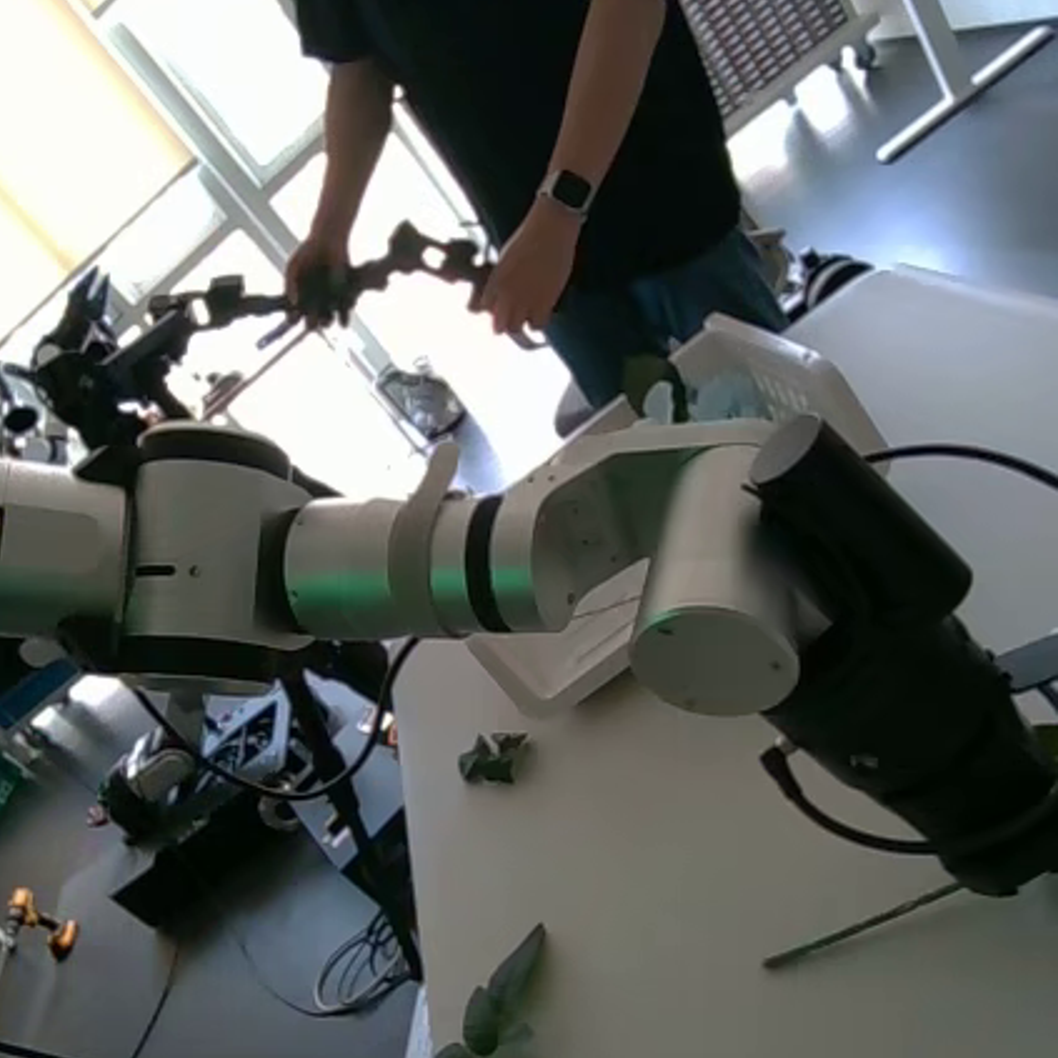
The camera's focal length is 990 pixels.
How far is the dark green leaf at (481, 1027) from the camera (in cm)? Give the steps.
True size ≈ 4.5 cm
Edge pixels: (481, 989), (481, 1056)
Size in the image = 1056 − 989 = 67 px
Depth = focal length × true size / size in the image = 990 × 4.5 / 67 = 66.5 cm
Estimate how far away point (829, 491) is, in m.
0.353
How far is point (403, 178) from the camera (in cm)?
415.6
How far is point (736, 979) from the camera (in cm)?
57.0
